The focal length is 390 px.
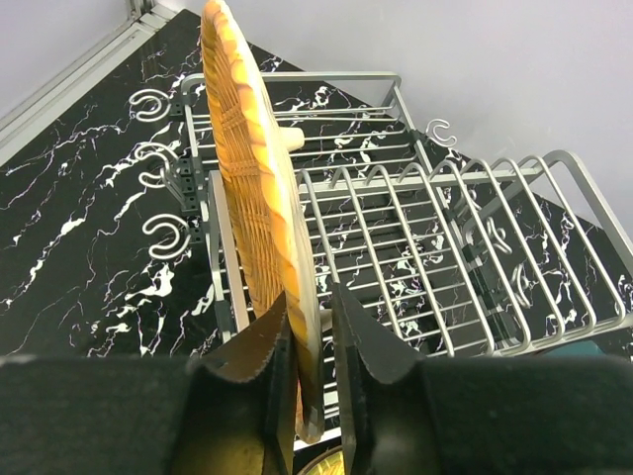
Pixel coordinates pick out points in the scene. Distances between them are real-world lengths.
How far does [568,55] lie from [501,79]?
0.077 m

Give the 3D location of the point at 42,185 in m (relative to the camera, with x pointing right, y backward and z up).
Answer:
(-0.329, -0.453, 0.066)

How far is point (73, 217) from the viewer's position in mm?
446

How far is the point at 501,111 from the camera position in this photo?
547 millimetres

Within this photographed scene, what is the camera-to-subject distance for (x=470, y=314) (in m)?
0.515

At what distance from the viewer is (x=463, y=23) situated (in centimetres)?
47.4

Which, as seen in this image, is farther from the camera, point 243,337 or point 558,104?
point 558,104

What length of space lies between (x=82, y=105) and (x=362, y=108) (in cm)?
40.3

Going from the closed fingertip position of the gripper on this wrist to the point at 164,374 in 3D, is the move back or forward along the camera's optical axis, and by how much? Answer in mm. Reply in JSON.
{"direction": "back", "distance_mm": 111}

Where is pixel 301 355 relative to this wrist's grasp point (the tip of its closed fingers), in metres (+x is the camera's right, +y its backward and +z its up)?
(-0.004, 0.040, -0.013)

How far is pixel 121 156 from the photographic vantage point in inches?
19.36

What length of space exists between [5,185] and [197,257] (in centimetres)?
23.4

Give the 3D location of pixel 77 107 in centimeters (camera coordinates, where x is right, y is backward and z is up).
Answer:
(-32.2, -50.8, 17.8)

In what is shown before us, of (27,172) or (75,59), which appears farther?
(75,59)

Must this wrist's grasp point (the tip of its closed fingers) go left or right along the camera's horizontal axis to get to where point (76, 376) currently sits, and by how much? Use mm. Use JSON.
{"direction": "left", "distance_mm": 19}

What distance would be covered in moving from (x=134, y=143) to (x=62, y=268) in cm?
18.3

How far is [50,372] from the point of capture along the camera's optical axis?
1.31 inches

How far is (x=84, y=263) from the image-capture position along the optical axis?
0.427 metres

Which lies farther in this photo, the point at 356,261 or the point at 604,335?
the point at 604,335

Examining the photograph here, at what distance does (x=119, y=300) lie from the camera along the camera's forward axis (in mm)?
420

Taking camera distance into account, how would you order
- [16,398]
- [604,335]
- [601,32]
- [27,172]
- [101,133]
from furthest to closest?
[604,335], [101,133], [27,172], [601,32], [16,398]

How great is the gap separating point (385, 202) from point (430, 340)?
201mm

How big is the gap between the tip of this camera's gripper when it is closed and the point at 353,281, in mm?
349

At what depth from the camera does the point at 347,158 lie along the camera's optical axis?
57.8 cm

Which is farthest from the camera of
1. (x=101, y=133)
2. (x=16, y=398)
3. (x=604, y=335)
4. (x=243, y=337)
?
(x=604, y=335)

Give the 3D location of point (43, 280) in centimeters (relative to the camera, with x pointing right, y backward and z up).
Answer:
(-29.7, -41.0, -4.1)

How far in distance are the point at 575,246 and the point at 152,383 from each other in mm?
710
